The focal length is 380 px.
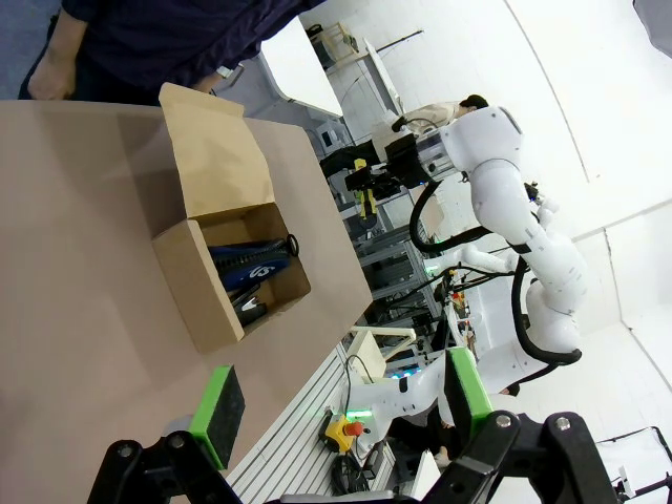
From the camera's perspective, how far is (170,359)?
48.1 centimetres

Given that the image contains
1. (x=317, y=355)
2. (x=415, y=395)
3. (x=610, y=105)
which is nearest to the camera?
(x=317, y=355)

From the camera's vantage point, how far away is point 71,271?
38.2 centimetres

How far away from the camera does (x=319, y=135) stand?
3.666 meters

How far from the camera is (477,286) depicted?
2.875 metres

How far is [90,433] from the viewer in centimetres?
33.5

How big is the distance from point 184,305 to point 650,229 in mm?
4663

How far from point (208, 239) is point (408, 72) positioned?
4058 millimetres

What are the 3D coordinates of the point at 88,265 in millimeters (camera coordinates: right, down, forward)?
(-310, 9, 407)

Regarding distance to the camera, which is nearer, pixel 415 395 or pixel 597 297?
pixel 415 395

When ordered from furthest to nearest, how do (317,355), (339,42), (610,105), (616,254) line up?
(339,42) → (616,254) → (610,105) → (317,355)

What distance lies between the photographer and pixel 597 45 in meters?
2.974

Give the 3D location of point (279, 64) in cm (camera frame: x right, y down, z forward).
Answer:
(-19.0, -63.9, 114.5)

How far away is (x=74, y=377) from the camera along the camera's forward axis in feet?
1.124

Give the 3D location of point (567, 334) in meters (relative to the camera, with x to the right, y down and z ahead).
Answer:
(0.499, 0.167, 0.712)

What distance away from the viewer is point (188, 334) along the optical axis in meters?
0.525

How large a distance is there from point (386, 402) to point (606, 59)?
4.261 meters

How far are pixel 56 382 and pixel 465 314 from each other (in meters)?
2.781

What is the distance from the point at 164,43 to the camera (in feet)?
1.695

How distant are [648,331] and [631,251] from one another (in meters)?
0.933

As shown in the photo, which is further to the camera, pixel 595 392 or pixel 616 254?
pixel 616 254

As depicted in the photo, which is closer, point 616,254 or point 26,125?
point 26,125

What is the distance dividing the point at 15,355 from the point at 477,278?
3.056m
